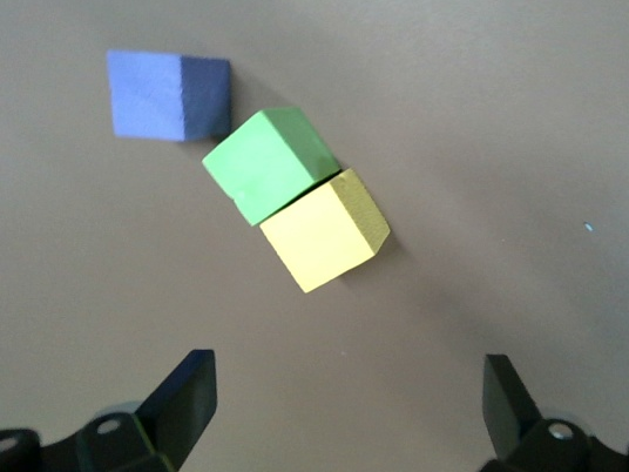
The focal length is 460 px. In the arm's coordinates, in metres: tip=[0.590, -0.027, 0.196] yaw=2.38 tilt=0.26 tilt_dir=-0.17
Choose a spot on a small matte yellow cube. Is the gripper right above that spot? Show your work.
Small matte yellow cube: pixel (323, 229)
Spot straight below the gripper: (422, 224)
Gap right in the picture ~ -0.061 m
Gap up in the picture ~ 0.010 m
Picture right, in the arm's axes = (cos(yaw), sin(yaw)) = (cos(2.38), sin(2.38)) = (-0.724, 0.690)
Picture up, in the arm's axes = (-sin(yaw), cos(yaw)) = (-0.690, -0.724)
Move = gap right * picture right + gap up * picture up = -0.061 * (-0.724, 0.690) + 0.010 * (-0.690, -0.724) = (0.037, -0.049) m
Target = tip + move = (0.590, -0.027) + (0.037, -0.049) = (0.627, -0.076) m
Distance to move = sqrt(0.037**2 + (-0.049)**2) = 0.061 m
Lined up (within 0.02 m)? 0.061 >= 0.02, so no
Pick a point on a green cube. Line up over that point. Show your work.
Green cube: pixel (270, 163)
Spot straight below the gripper: (422, 224)
Gap right in the picture ~ -0.096 m
Gap up in the picture ~ 0.055 m
Picture right, in the arm's axes = (cos(yaw), sin(yaw)) = (cos(2.38), sin(2.38)) = (-0.724, 0.690)
Picture up, in the arm's axes = (-sin(yaw), cos(yaw)) = (-0.690, -0.724)
Move = gap right * picture right + gap up * picture up = -0.096 * (-0.724, 0.690) + 0.055 * (-0.690, -0.724) = (0.032, -0.106) m
Target = tip + move = (0.590, -0.027) + (0.032, -0.106) = (0.622, -0.133) m
Distance to move = sqrt(0.032**2 + (-0.106)**2) = 0.111 m
Lined up to begin with (within 0.02 m)? 0.111 >= 0.02, so no
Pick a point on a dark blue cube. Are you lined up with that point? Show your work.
Dark blue cube: pixel (168, 94)
Spot straight below the gripper: (422, 224)
Gap right in the picture ~ -0.168 m
Gap up in the picture ~ 0.104 m
Picture right, in the arm's axes = (cos(yaw), sin(yaw)) = (cos(2.38), sin(2.38)) = (-0.724, 0.690)
Picture up, in the arm's axes = (-sin(yaw), cos(yaw)) = (-0.690, -0.724)
Move = gap right * picture right + gap up * picture up = -0.168 * (-0.724, 0.690) + 0.104 * (-0.690, -0.724) = (0.050, -0.191) m
Target = tip + move = (0.590, -0.027) + (0.050, -0.191) = (0.640, -0.218) m
Distance to move = sqrt(0.050**2 + (-0.191)**2) = 0.197 m
Lined up (within 0.02 m)? 0.197 >= 0.02, so no
